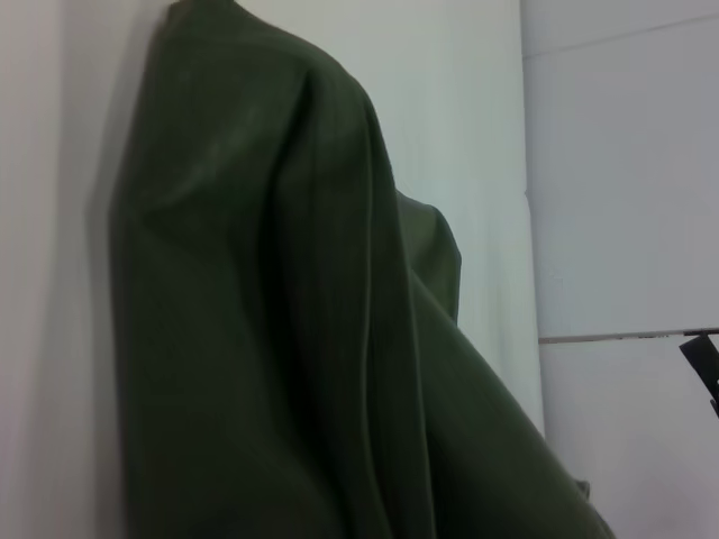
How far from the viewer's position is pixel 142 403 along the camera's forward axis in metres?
0.183

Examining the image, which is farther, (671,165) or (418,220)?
(671,165)

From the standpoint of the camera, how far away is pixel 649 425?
27.59 inches

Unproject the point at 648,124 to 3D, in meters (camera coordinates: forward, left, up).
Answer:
(0.762, -0.327, 0.164)

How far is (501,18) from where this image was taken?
2.416ft

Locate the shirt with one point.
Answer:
(271,338)

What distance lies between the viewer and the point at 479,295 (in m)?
0.547

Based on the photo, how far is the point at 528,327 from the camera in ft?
2.356

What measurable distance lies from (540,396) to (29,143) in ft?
2.169

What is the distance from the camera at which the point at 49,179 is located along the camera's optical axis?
0.546 feet

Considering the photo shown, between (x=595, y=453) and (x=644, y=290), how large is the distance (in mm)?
178

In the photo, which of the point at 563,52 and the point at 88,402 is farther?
the point at 563,52

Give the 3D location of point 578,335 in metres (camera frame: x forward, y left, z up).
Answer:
(0.748, -0.245, -0.068)

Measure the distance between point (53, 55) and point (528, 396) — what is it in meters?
0.597

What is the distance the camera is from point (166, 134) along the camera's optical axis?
0.195 meters

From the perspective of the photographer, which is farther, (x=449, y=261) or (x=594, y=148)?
(x=594, y=148)

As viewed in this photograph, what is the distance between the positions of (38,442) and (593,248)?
694 millimetres

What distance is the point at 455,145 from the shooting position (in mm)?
523
